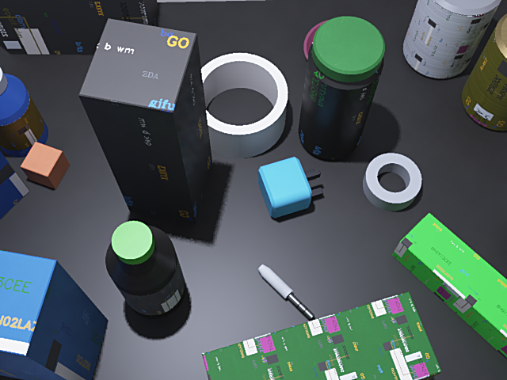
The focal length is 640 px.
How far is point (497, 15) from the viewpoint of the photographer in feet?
2.390

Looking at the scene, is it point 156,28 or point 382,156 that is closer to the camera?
point 156,28

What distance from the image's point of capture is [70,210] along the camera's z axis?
62.4 cm

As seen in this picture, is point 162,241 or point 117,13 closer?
point 162,241

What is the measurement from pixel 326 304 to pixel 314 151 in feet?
0.500

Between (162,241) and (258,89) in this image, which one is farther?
(258,89)

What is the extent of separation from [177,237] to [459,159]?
11.60 inches

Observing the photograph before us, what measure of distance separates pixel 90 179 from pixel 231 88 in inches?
6.96

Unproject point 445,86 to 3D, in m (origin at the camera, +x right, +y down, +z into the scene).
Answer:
(0.207, -0.111, 0.687)

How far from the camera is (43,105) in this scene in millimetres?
675

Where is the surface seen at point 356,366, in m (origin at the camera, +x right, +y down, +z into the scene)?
(0.077, 0.132, 0.476)

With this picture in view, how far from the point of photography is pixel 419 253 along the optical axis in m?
0.567

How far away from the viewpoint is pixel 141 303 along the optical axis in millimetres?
531

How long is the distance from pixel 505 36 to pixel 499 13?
0.172 meters

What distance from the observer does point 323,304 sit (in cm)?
58.6

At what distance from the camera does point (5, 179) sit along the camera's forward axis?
589mm

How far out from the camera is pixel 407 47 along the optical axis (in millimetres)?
685
